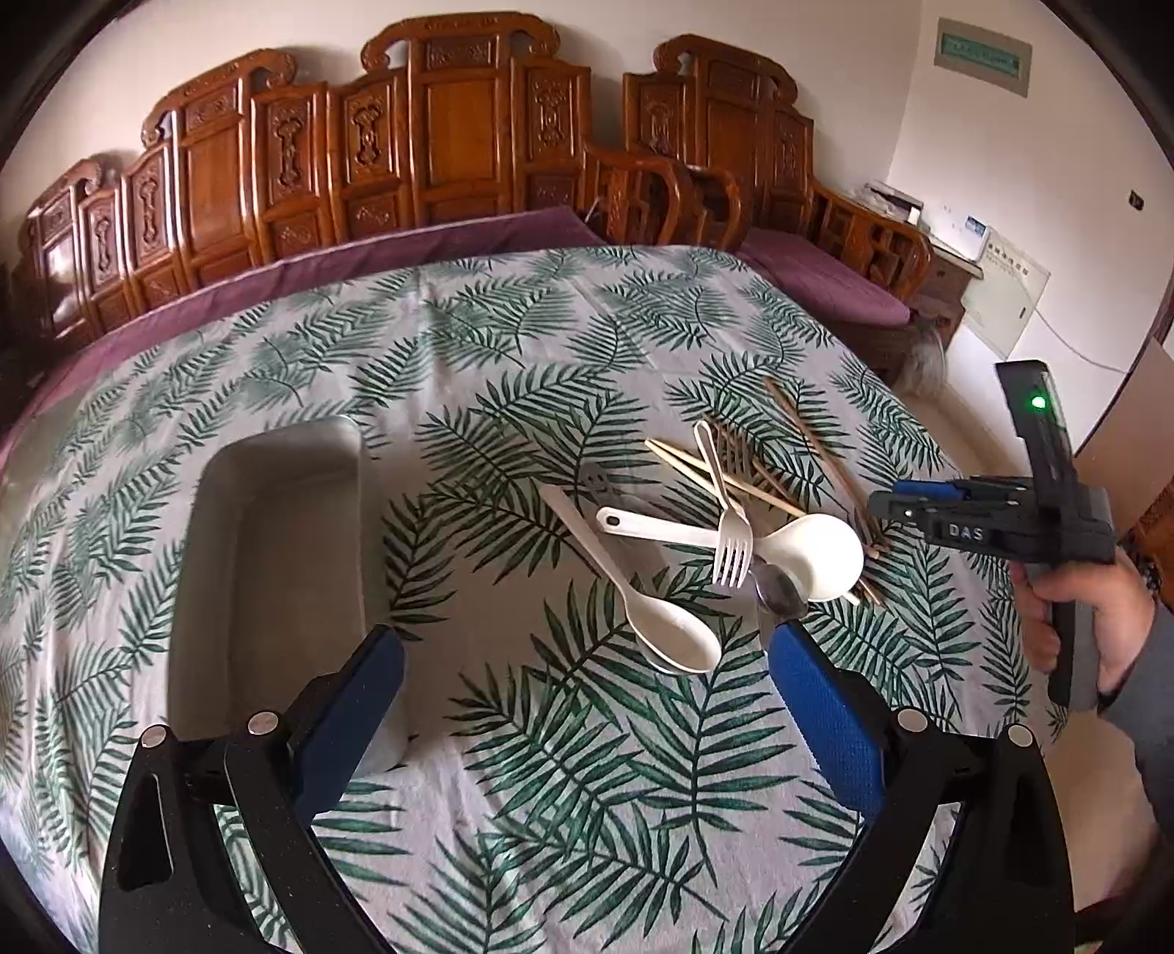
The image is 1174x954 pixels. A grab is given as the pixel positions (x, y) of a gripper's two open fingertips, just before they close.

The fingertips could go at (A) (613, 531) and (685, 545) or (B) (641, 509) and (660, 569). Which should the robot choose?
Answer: B

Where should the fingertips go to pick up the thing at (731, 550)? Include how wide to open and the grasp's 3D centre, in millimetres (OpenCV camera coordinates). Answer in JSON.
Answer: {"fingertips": [[687, 520], [690, 580]], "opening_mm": 44, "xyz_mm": [63, 30, 271]}

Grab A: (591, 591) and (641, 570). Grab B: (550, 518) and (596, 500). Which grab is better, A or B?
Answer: A

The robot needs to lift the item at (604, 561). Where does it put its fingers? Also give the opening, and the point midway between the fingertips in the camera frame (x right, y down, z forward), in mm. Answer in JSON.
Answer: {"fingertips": [[594, 591], [633, 564]], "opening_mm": 31, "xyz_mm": [16, 45, 260]}

